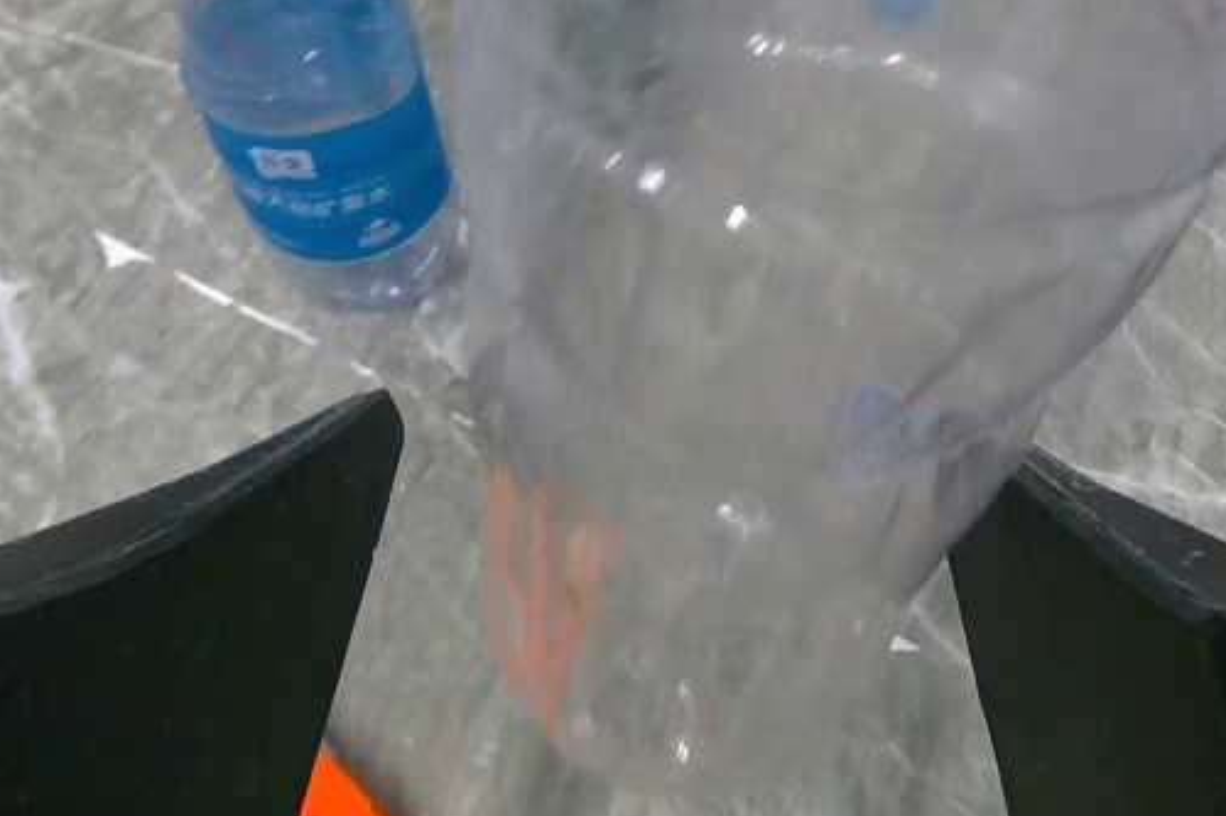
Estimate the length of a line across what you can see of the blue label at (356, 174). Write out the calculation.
Real size ≈ 6.1 cm
Edge pixels: (241, 198), (445, 156)
Size in the image = √((445 − 241)² + (198 − 156)²) = 208 px
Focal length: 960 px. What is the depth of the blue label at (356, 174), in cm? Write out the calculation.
Depth = focal length × real size ÷ size in the image = 960 × 6.1 ÷ 208 = 28.2 cm
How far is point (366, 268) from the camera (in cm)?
31.2
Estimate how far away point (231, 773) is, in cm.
10.0
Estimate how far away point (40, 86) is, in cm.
38.3
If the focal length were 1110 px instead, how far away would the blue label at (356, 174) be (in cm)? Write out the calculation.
Depth = focal length × real size ÷ size in the image = 1110 × 6.1 ÷ 208 = 32.6 cm
